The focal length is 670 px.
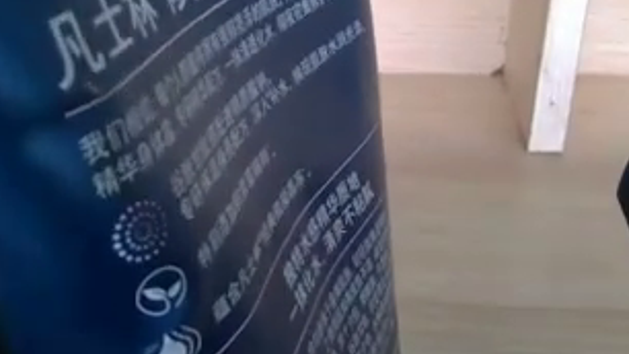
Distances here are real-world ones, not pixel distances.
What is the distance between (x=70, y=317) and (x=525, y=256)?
23.9 centimetres

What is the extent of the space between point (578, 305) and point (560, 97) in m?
0.13

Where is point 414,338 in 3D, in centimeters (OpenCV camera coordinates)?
(3.5, 5.7, 23.4)

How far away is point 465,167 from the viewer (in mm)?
330

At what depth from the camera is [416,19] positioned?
1.373ft

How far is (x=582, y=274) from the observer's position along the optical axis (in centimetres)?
25.7

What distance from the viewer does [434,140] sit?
35.6 cm

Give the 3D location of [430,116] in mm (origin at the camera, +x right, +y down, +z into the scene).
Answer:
(66, -34, 383)

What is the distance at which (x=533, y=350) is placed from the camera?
0.740 ft

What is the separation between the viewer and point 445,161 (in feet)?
1.11

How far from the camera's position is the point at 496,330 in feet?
0.77

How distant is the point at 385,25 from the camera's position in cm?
42.4

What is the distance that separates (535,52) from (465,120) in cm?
5.3

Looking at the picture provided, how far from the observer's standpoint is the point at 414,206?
0.31m

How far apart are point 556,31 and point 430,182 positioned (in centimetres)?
9.2

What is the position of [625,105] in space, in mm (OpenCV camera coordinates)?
(168, -38, 364)
